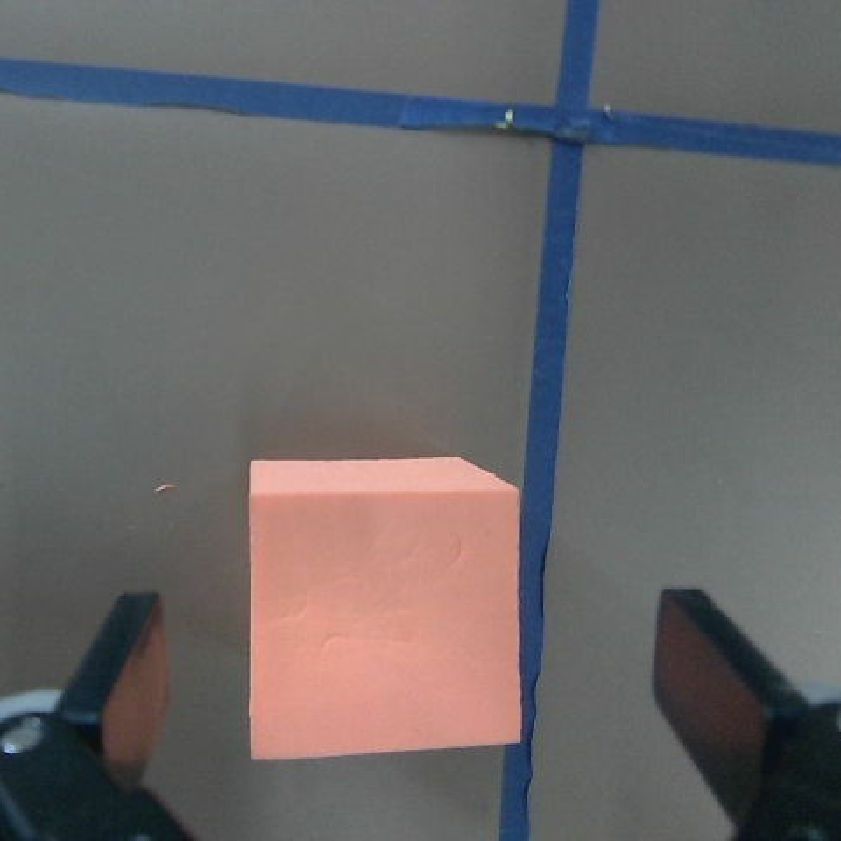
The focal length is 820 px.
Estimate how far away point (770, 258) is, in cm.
25.2
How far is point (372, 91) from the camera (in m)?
0.23
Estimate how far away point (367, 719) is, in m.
0.18
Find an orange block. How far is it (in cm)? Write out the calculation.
Location: (382, 561)
Edge pixels: (251, 609), (517, 605)
Size in the image = √((517 - 251)² + (609 - 605)²) = 266 px
Physical size ≈ 6.0 cm
Distance from the camera = focal length × physical size / size in the image = 820 × 6.0 / 266 = 18.5 cm
